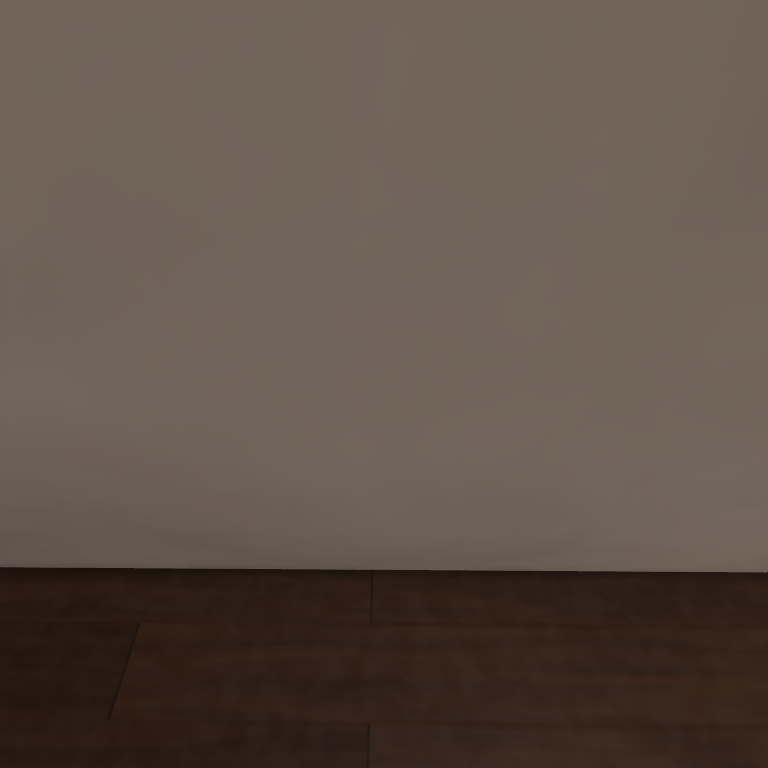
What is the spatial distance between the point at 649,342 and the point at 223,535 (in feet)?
1.743

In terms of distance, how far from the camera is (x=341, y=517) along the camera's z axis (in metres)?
0.411

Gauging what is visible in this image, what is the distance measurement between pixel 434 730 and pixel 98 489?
0.711 metres

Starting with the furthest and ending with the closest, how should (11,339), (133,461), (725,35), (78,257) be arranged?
(133,461) → (11,339) → (78,257) → (725,35)

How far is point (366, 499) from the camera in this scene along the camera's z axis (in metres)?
0.351

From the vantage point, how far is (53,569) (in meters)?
0.809

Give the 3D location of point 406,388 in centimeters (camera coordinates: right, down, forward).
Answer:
(1.2, 0.2, 18.6)

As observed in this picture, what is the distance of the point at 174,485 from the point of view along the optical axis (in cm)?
32.0

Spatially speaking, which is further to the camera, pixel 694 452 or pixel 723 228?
pixel 694 452

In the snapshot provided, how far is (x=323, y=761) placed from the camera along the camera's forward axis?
63.4 centimetres

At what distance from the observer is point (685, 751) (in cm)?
63.3

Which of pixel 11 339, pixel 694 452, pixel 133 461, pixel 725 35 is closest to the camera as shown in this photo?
pixel 725 35

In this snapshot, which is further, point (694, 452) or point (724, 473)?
point (724, 473)

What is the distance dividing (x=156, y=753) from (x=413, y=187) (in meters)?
0.983

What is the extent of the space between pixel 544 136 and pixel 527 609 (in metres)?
0.887

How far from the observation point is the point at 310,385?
0.184m

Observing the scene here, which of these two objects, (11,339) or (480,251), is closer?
(480,251)

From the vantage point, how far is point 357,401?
197 millimetres

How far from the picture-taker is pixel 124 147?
0.093 metres

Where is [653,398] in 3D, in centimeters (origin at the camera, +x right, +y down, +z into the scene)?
(14.3, 0.8, 19.2)

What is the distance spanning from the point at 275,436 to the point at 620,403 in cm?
20.3

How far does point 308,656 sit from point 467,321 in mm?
822

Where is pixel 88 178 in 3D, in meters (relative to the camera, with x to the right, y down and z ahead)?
(-0.081, -0.056, 0.099)
